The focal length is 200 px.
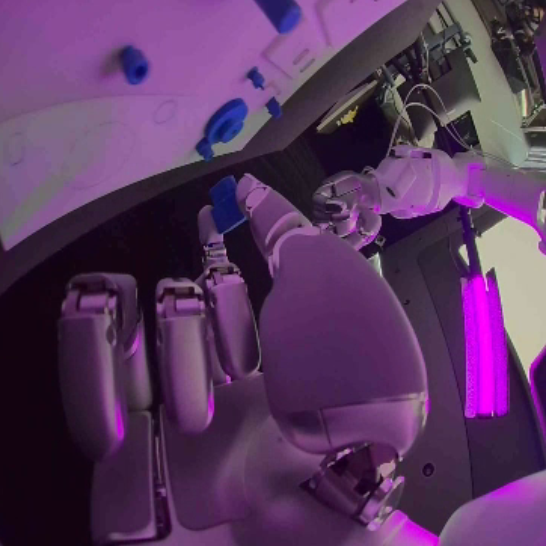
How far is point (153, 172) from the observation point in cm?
20.2

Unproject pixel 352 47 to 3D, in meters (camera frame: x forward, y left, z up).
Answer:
(0.249, -0.141, 0.306)

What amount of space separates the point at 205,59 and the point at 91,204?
0.165 metres

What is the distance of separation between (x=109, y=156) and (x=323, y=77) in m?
0.379

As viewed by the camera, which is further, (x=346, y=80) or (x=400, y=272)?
(x=400, y=272)

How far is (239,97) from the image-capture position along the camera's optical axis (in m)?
0.201

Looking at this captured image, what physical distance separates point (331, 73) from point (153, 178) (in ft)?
1.173

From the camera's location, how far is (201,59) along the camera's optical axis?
0.102 meters

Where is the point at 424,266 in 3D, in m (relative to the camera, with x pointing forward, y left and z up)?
(1.972, -1.743, 0.041)

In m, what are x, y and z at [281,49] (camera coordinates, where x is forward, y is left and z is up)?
(0.150, -0.010, 0.173)

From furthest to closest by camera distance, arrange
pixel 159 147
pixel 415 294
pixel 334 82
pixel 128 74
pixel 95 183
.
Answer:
1. pixel 415 294
2. pixel 334 82
3. pixel 159 147
4. pixel 95 183
5. pixel 128 74

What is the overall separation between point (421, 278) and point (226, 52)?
95.96 inches

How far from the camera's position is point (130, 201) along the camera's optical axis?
0.746ft

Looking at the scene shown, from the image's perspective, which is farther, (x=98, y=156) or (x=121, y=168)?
(x=121, y=168)

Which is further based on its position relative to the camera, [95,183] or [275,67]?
[275,67]

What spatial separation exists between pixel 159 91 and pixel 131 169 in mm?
94

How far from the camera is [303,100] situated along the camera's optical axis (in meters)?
0.369

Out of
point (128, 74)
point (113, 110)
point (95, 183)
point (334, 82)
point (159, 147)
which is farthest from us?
point (334, 82)

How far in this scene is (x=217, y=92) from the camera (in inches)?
6.47

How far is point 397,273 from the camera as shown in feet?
7.311

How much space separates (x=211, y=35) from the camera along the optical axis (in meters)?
0.087

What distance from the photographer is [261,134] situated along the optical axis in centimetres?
40.6

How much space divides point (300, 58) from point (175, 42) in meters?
0.176
